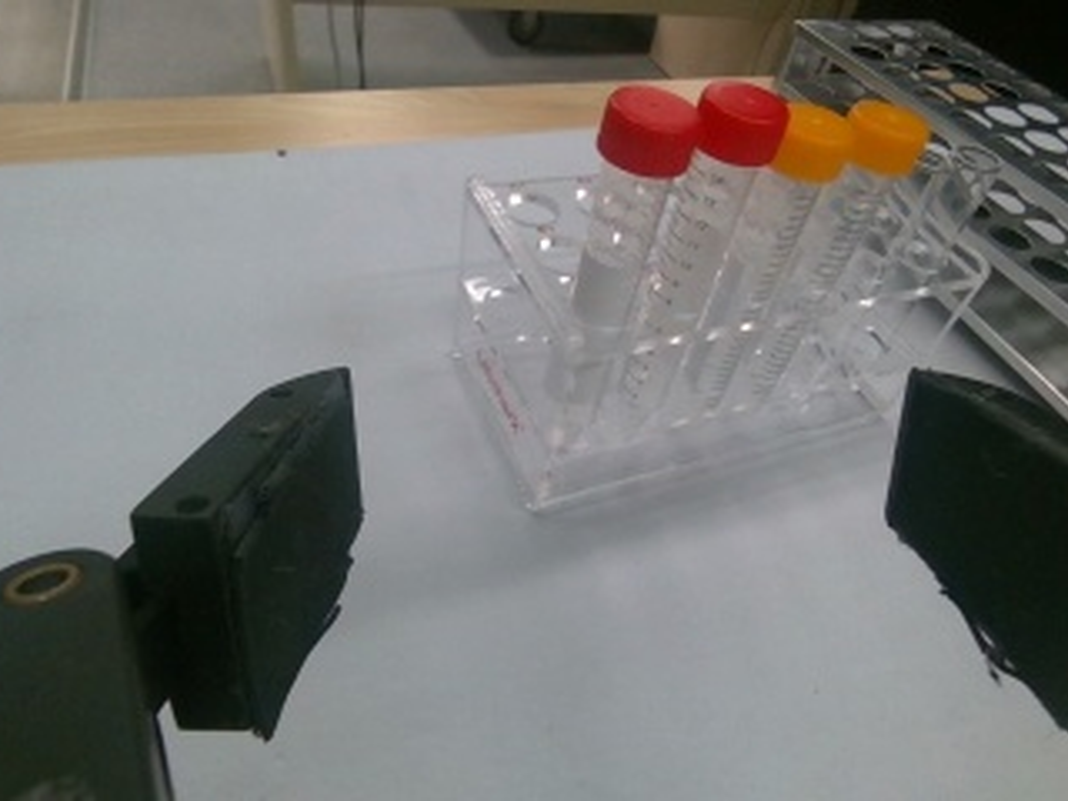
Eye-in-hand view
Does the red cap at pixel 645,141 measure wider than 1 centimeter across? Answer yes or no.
Yes
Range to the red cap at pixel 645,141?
15.0 centimeters
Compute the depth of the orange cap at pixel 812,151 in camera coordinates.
16.9 centimeters
